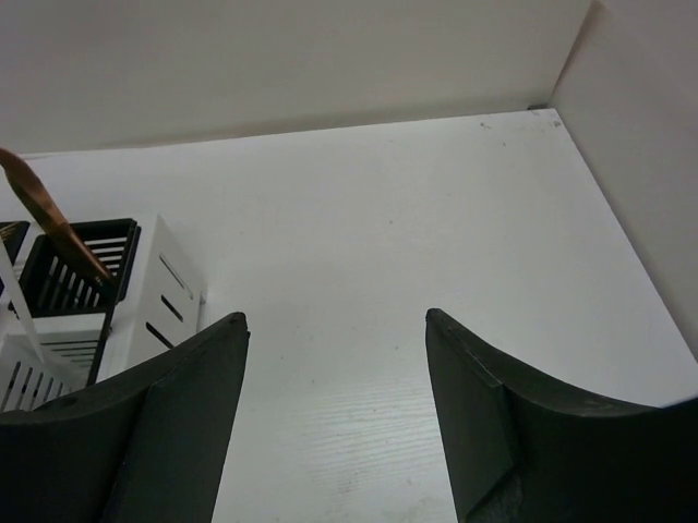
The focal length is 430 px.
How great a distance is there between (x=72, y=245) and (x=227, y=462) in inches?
8.78

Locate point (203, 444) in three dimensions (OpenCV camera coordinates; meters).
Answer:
(-0.036, 0.043, 0.103)

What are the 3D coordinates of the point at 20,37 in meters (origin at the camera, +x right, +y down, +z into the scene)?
(-0.347, -0.238, 0.448)

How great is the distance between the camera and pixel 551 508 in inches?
2.42

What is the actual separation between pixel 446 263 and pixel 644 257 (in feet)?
0.724

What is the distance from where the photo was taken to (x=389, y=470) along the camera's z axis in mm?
366

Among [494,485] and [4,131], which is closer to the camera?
[494,485]

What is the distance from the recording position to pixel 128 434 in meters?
0.070

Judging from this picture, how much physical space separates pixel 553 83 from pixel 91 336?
0.631 meters

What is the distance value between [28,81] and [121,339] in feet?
1.280

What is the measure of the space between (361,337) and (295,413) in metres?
0.096

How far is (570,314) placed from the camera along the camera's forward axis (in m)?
0.440

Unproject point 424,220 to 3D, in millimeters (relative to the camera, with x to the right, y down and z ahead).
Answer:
(86, -51, 506)

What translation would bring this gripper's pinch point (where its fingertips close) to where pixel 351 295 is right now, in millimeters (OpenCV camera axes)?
(6, 14, 307)

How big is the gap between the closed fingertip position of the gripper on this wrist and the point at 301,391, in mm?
276

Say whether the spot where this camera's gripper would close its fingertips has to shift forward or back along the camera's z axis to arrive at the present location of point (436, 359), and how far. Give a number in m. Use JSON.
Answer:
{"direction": "back", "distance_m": 0.021}

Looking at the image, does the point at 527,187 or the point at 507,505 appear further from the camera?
the point at 527,187

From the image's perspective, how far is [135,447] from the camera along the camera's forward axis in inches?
2.84

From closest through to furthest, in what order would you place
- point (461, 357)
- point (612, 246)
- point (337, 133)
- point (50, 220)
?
point (461, 357)
point (50, 220)
point (612, 246)
point (337, 133)

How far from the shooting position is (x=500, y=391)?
7.8 centimetres

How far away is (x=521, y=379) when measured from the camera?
0.276 feet

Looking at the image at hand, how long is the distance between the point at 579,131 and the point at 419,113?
213mm

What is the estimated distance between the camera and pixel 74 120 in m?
0.539

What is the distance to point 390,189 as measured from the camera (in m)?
0.532

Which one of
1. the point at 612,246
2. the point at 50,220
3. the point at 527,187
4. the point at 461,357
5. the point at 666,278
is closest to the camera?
the point at 461,357

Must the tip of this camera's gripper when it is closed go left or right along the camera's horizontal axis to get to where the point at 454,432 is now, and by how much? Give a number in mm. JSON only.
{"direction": "right", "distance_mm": 31}
